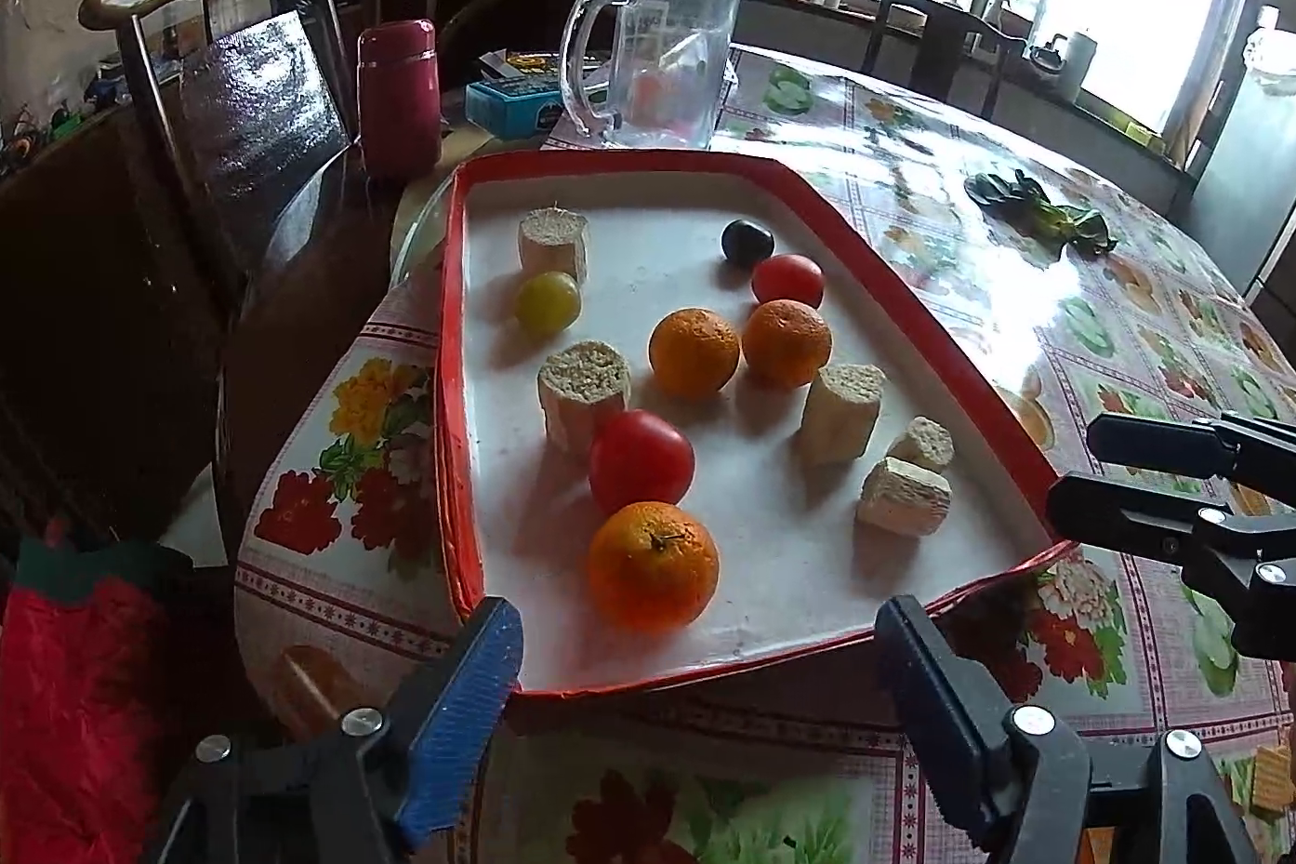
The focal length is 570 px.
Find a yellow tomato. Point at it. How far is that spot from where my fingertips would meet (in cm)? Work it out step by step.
Where the fingertips would meet: pixel (695, 601), depth ≈ 13.1 cm
Yellow tomato: pixel (548, 301), depth ≈ 22.2 cm
Forward = object depth - fingertip depth = 22.2 - 13.1 = 9.1 cm
Right of the fingertips ≈ -6.0 cm
Down from the fingertips ≈ -9.6 cm
Straight-line distance = √(forward² + right² + down²) = √(9.1² + (-6.0)² + (-9.6)²) = 14.5 cm
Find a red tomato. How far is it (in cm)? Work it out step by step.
Position in the image: (641, 459)
Opposite edges: (588, 467), (693, 450)
Size in the image = √((693 - 588)² + (467 - 450)²) = 106 px
Actual size ≈ 3.2 cm
Distance = focal length · actual size / size in the image = 570 · 3.2 / 106 = 17.2 cm
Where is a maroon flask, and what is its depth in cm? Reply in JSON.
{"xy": [396, 99], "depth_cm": 33.9}
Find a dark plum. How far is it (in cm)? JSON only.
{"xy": [748, 243], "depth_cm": 28.0}
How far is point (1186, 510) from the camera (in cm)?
10.8
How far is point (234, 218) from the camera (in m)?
0.43
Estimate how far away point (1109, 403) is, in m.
0.29
